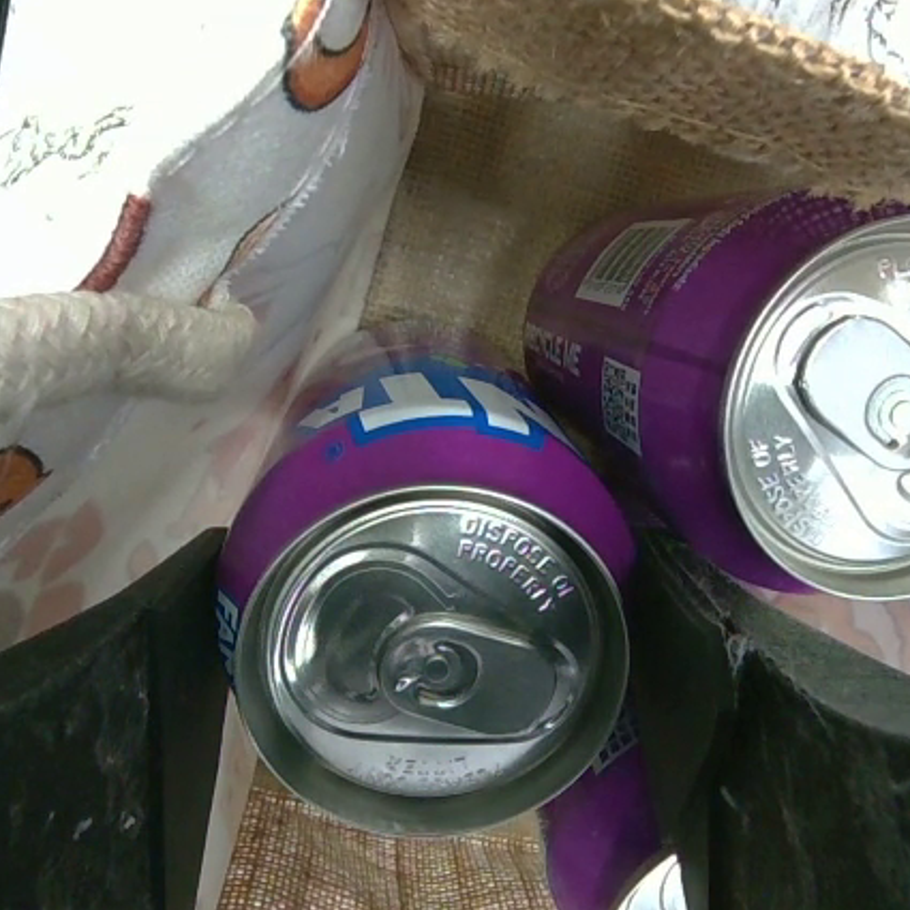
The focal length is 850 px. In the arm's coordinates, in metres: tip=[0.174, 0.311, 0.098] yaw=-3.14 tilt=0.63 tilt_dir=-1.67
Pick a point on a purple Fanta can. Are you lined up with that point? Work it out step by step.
Purple Fanta can: at (425, 562)
Going straight down, the gripper lands at: (436, 541)
Error right in the image ≈ -0.004 m
Error up in the image ≈ 0.014 m (measured in the arm's xy plane; from this camera angle, the point appears below the landing spot)
Image right, in the arm's axes = (cos(yaw), sin(yaw)) = (cos(-3.14), sin(-3.14)) = (-1.000, -0.002)
Image up, in the arm's axes = (-sin(yaw), cos(yaw)) = (0.002, -1.000)
Move = error right · image right + error up · image up = -0.004 · (-1.000, -0.002) + 0.014 · (0.002, -1.000) = (0.004, -0.014) m
Goal = tip + move = (0.174, 0.311) + (0.004, -0.014) = (0.178, 0.297) m
Length of the move = √(0.004² + (-0.014)²) = 0.015 m
Lined up (within 0.02 m)? 0.015 < 0.02, so yes
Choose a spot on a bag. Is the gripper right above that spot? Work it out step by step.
Bag: at (435, 189)
Going straight down, the gripper lands at: (436, 541)
Error right in the image ≈ 0.004 m
Error up in the image ≈ 0.062 m
Image right, in the arm's axes = (cos(yaw), sin(yaw)) = (cos(-3.14), sin(-3.14)) = (-1.000, -0.002)
Image up, in the arm's axes = (-sin(yaw), cos(yaw)) = (0.002, -1.000)
Move = error right · image right + error up · image up = 0.004 · (-1.000, -0.002) + 0.062 · (0.002, -1.000) = (-0.004, -0.062) m
Goal = tip + move = (0.174, 0.311) + (-0.004, -0.062) = (0.170, 0.249) m
Length of the move = √((-0.004)² + (-0.062)²) = 0.062 m
Lined up (within 0.02 m)? 0.062 ≥ 0.02, so no
